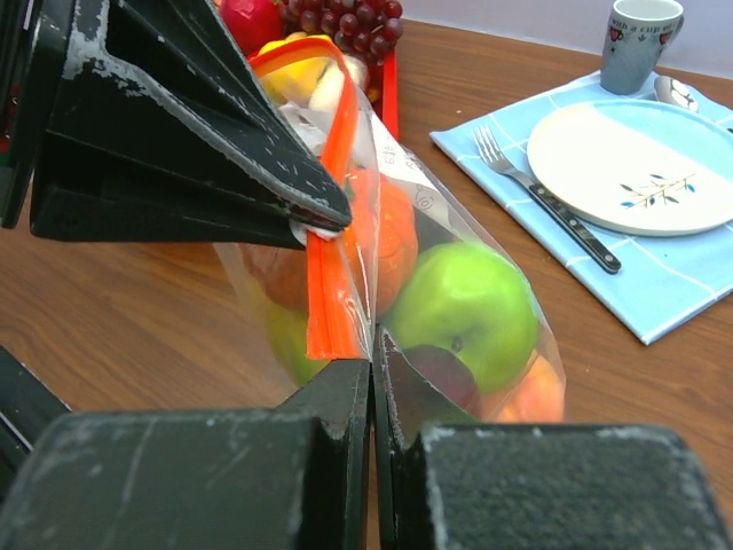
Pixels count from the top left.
Question: The surface at x=511, y=277 or the surface at x=368, y=57, which one's closer?
Answer: surface at x=511, y=277

Question: Where along the depth axis is the surface at x=23, y=364, counting from the camera? Give it in centimetres. No need to be exact. Leave out the unit.
Answer: 37

Question: Would you say the surface at x=245, y=34 is behind the green apple at x=467, y=311, depth-wise, from the camera's view? Reply YES or NO.
Answer: YES

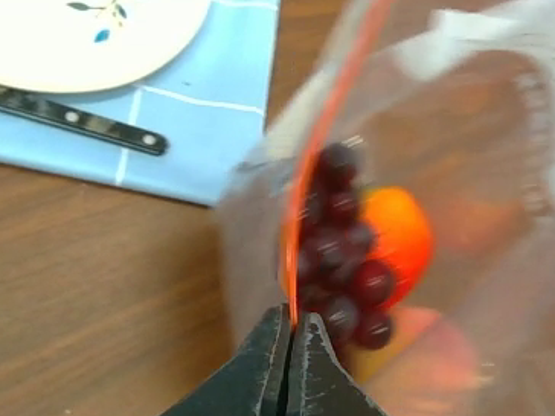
Question: The surface at x=342, y=12 or the surface at x=156, y=247, which one's closer?
Answer: surface at x=156, y=247

Question: Where along the depth axis is the surface at x=197, y=281, counting from the camera? Give it in centimetres. No need to be exact. Leave out the unit.
Answer: 37

Question: Would you say the surface at x=90, y=195 is behind the surface at x=275, y=99, depth-wise, from the camera's view? Reply YES or NO.
Answer: NO

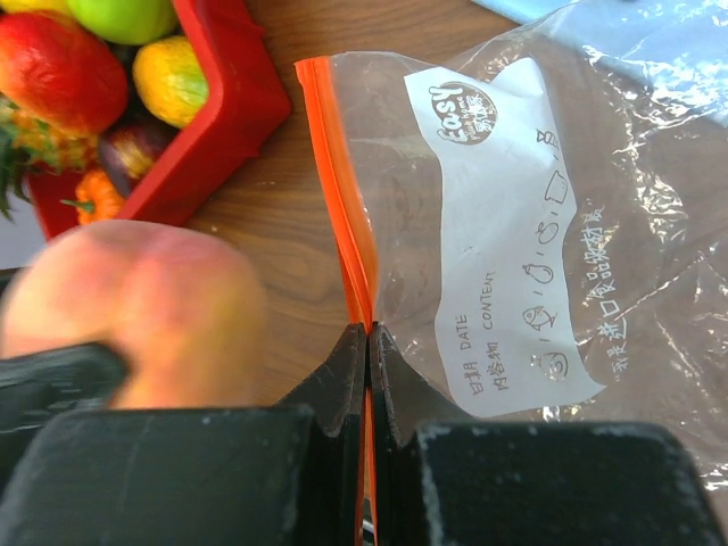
Question: The surface at x=538, y=104 or the orange-red zipper strip at x=341, y=193, which one's closer?
Answer: orange-red zipper strip at x=341, y=193

Question: Where along the depth axis is the surface at x=2, y=236, counting from the camera? Give it in centimetres. No need to be exact. Leave out the unit.
Answer: 53

Question: Would you say the surface at x=18, y=84 is behind the surface at x=124, y=340, depth-wise, from the camera's view? Reply YES or NO.
Answer: YES

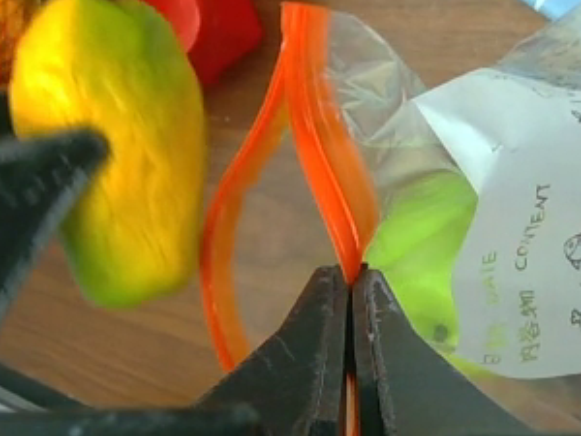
Question: The surface at x=194, y=342 or the surface at x=471, y=43, which one's closer?
Answer: surface at x=471, y=43

Question: Where along the depth axis is the surface at x=324, y=287, counting from the camera? Give it in centimetres. No need to be exact. Leave out the unit.
Answer: 13

Question: Would you say the surface at x=374, y=363 is behind the surface at x=138, y=376, depth-wise, from the camera's view? Reply YES or NO.
Answer: NO

